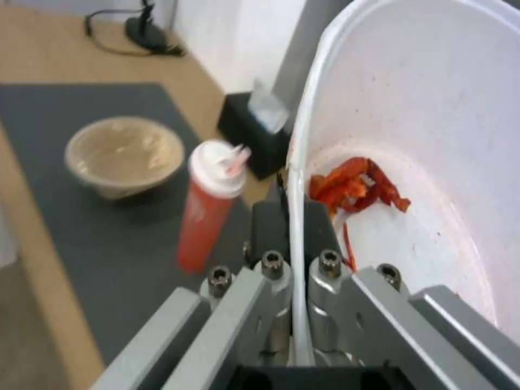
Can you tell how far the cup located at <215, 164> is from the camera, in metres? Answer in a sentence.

The cup located at <215, 164> is at a depth of 0.403 m.

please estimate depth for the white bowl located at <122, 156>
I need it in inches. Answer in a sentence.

Along the camera's viewing axis, the white bowl located at <122, 156> is 21.2 in out.

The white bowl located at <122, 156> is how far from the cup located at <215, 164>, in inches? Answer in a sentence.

The actual distance between the cup located at <215, 164> and the white bowl located at <122, 156> is close to 10.2 in.

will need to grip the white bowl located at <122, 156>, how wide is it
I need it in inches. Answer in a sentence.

Edge to edge, the white bowl located at <122, 156> spans 5.8 in.

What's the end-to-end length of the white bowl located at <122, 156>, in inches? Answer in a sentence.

The longest measurement of the white bowl located at <122, 156> is around 8.3 in.

